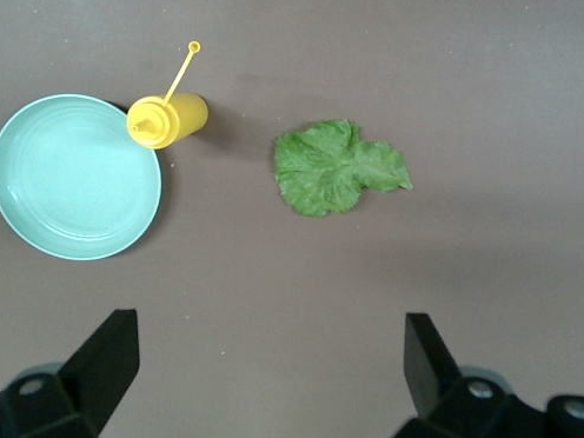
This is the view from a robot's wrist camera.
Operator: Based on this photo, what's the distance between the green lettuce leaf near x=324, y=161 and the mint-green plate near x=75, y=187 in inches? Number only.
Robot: 11.9
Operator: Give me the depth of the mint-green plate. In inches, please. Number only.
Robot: 21.7
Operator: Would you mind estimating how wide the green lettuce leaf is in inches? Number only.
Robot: 5.7
